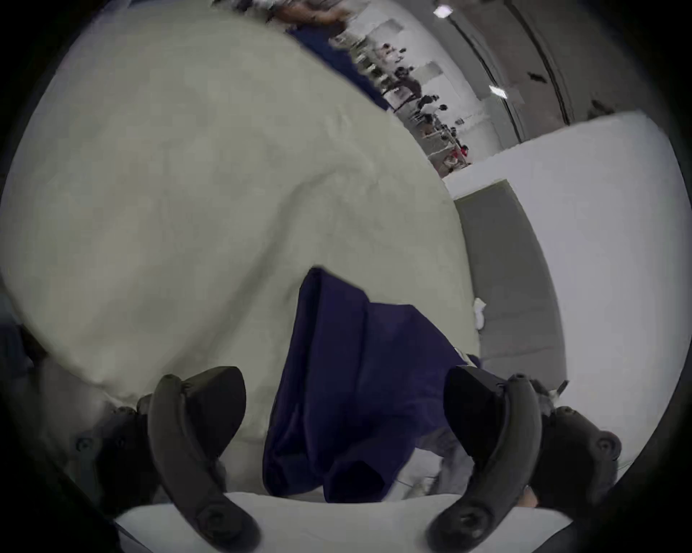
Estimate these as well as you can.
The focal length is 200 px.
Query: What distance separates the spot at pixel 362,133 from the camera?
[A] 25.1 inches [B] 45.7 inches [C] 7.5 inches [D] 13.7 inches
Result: [D]
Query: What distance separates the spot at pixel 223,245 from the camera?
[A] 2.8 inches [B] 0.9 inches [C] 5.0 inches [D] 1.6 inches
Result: [C]
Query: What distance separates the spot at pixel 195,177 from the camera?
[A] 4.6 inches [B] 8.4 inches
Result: [A]
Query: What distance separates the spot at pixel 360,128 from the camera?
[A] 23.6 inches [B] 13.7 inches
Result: [B]
